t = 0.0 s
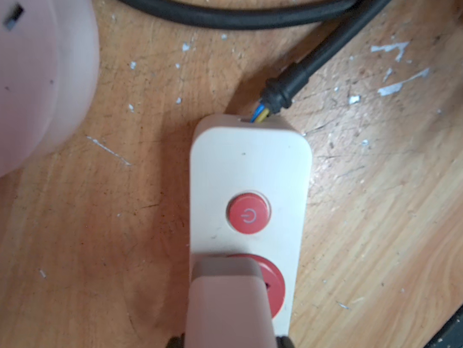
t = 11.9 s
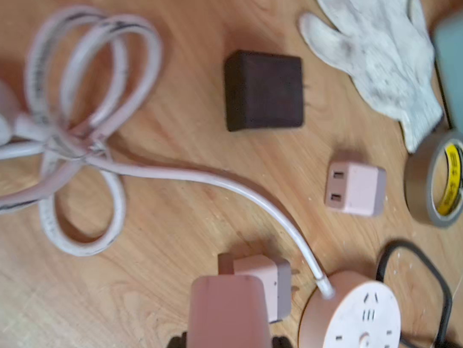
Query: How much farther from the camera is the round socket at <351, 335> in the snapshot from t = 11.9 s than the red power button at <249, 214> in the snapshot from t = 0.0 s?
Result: 132 millimetres
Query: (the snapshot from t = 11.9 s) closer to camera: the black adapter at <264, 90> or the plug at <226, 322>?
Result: the plug
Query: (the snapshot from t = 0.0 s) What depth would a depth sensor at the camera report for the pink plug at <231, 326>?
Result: ~81 millimetres
